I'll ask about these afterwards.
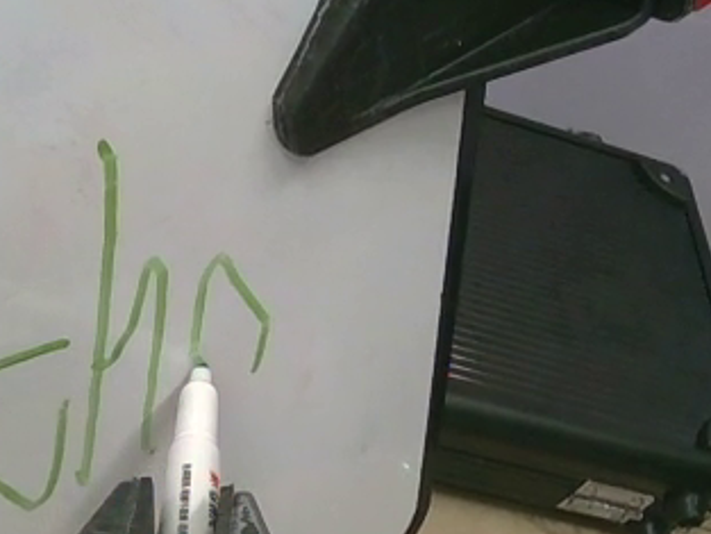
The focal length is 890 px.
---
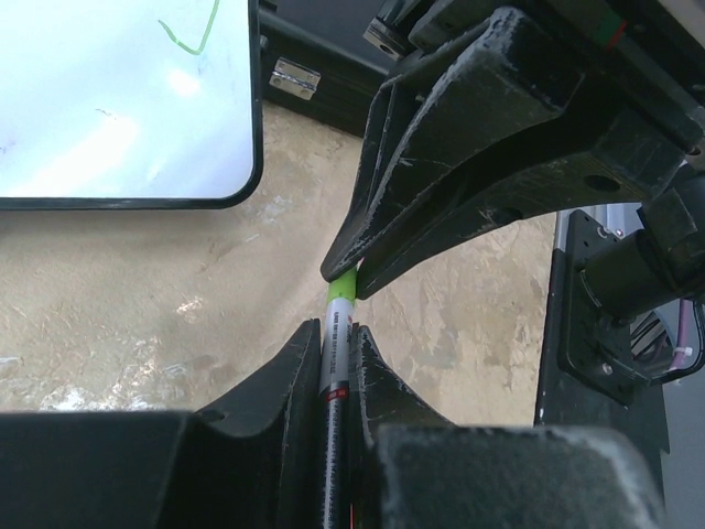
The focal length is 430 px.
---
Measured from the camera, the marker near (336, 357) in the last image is 12.9 cm away.
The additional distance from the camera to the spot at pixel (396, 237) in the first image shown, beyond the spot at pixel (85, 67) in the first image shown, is 7.2 cm.
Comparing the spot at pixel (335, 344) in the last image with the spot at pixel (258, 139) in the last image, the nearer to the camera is the spot at pixel (335, 344) in the last image.
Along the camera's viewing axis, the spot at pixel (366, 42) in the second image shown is 31.9 cm out.
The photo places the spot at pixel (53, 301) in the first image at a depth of 15.4 cm.
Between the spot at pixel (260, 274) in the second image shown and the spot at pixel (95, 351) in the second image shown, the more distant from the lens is the spot at pixel (260, 274) in the second image shown.
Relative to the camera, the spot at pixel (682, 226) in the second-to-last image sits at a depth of 47.3 cm.
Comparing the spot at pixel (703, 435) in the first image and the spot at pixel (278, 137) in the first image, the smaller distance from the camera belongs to the spot at pixel (278, 137) in the first image.
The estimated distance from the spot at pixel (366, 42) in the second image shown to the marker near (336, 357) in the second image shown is 27.3 cm.
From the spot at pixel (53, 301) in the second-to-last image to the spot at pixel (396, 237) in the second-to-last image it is 8.7 cm.
